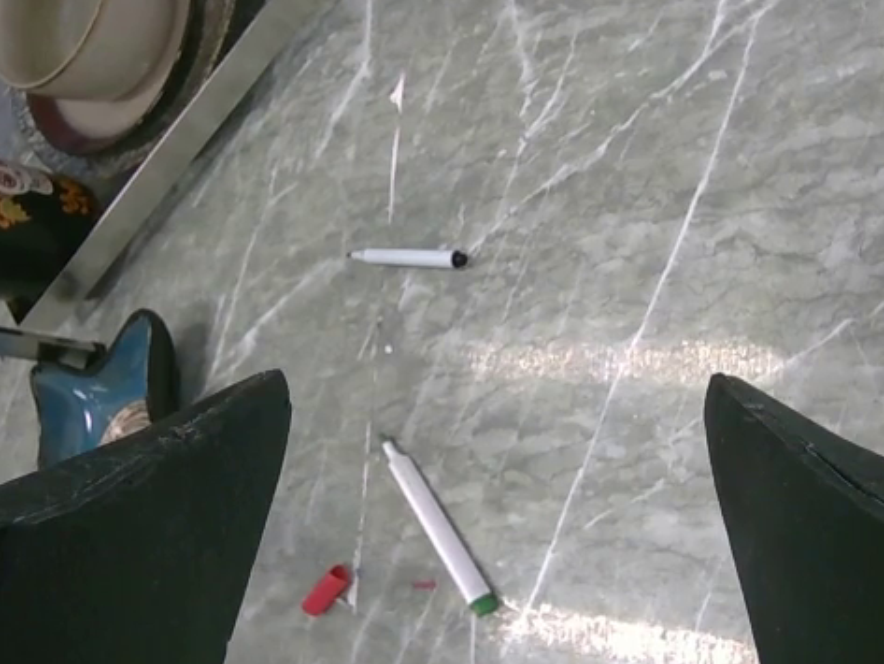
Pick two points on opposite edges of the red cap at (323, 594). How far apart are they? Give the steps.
True size ≈ 3.3 cm
Edge pixels: (308, 612), (346, 569)
Apparent size = √((346 − 308)² + (612 − 569)²) = 57 px
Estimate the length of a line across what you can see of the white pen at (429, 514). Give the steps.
True size ≈ 10.8 cm
Edge pixels: (384, 439), (488, 612)
Apparent size = √((488 − 384)² + (612 − 439)²) = 202 px
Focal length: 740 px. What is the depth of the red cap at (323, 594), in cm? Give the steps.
Distance from the camera = focal length × true size ÷ apparent size = 740 × 3.3 ÷ 57 = 42.8 cm
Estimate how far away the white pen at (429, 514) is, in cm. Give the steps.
Distance from the camera = focal length × true size ÷ apparent size = 740 × 10.8 ÷ 202 = 39.6 cm
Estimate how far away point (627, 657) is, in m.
0.324
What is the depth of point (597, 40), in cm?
39.3
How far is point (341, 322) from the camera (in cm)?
45.0
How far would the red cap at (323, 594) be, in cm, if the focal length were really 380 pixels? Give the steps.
Distance from the camera = focal length × true size ÷ apparent size = 380 × 3.3 ÷ 57 = 22.0 cm
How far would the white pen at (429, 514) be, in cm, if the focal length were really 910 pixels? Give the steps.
Distance from the camera = focal length × true size ÷ apparent size = 910 × 10.8 ÷ 202 = 48.7 cm
